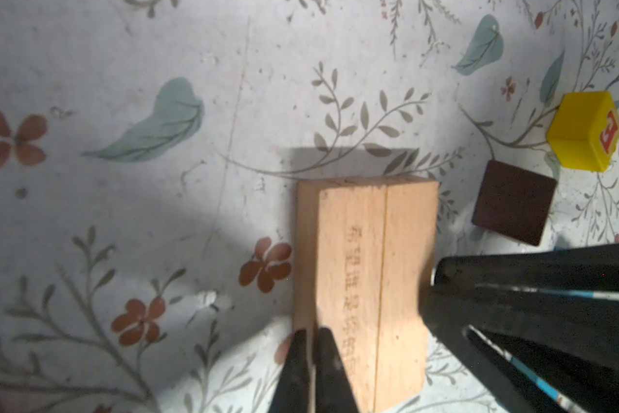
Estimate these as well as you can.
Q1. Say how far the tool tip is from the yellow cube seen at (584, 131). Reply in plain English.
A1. Straight-line range from the fingertips to the yellow cube seen at (584, 131): 16.4 cm.

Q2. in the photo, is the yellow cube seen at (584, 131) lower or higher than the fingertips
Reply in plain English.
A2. The yellow cube seen at (584, 131) is higher in the photo.

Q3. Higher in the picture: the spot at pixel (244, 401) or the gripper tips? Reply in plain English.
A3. In the picture, the gripper tips appear higher than the spot at pixel (244, 401).

